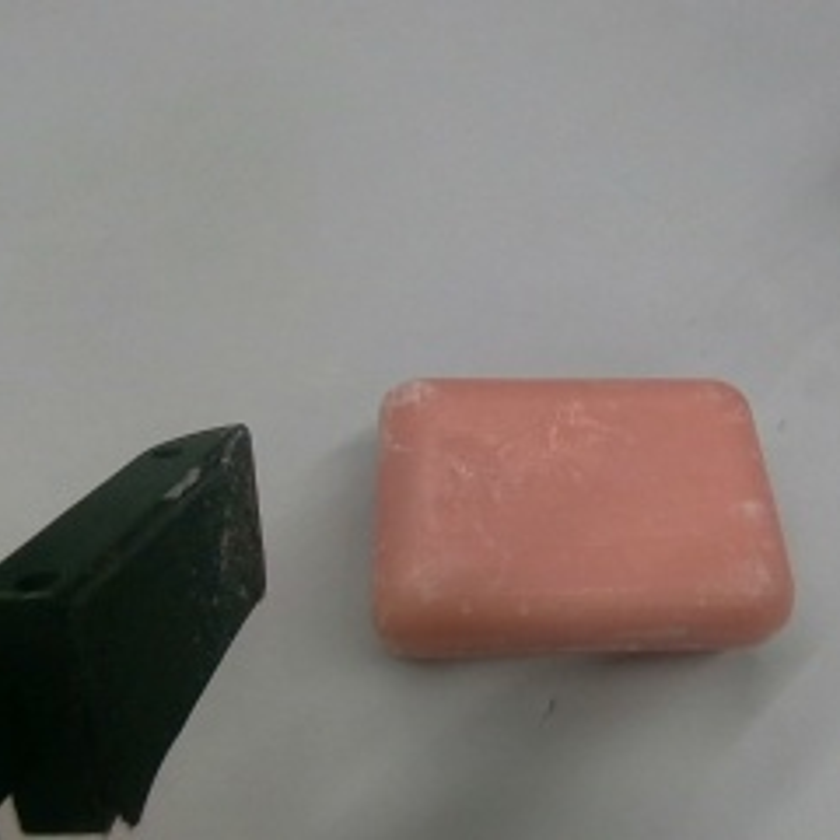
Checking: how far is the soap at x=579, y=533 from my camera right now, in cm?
13.6 centimetres.
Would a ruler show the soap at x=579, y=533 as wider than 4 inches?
No.
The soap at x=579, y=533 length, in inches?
2.9 inches.
